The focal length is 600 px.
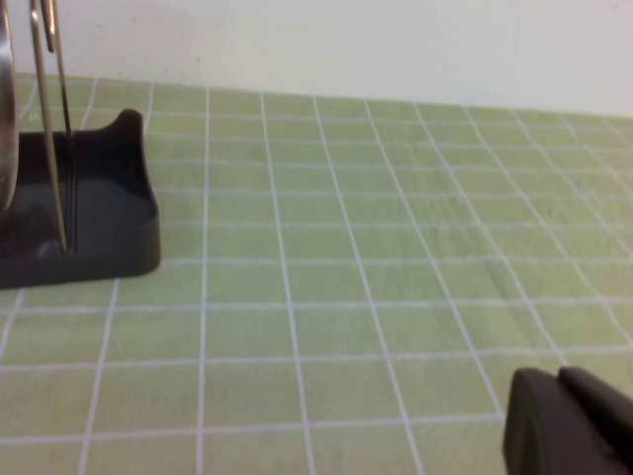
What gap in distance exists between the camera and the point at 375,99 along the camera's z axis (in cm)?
59.2

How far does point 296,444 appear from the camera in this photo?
0.934ft

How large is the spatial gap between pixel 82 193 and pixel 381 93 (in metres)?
0.306

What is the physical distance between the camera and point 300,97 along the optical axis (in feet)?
1.885

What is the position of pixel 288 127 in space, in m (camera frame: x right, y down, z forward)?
(-0.023, -0.108, 0.527)

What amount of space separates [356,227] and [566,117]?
0.326 metres

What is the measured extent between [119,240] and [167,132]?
0.177 m

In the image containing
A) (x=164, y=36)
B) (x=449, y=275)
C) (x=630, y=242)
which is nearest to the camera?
(x=449, y=275)

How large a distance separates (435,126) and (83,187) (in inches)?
12.65

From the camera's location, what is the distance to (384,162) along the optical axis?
504mm

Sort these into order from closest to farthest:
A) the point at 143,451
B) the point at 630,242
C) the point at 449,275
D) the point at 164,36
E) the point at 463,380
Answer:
1. the point at 143,451
2. the point at 463,380
3. the point at 449,275
4. the point at 630,242
5. the point at 164,36

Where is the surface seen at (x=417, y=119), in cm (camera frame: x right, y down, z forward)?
(9.9, -12.5, 57.4)

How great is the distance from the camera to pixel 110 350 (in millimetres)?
313

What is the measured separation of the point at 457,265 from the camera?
408 millimetres

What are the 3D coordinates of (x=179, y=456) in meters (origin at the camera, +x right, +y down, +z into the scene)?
(-0.061, 0.093, 0.272)

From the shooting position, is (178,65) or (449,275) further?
(178,65)

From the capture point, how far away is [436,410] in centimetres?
31.2

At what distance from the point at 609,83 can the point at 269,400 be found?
1.671ft

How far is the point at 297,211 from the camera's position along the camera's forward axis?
433mm

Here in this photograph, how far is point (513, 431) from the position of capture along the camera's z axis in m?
0.113

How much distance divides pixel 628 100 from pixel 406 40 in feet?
0.835

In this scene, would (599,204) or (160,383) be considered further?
(599,204)

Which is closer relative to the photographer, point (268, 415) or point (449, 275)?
point (268, 415)
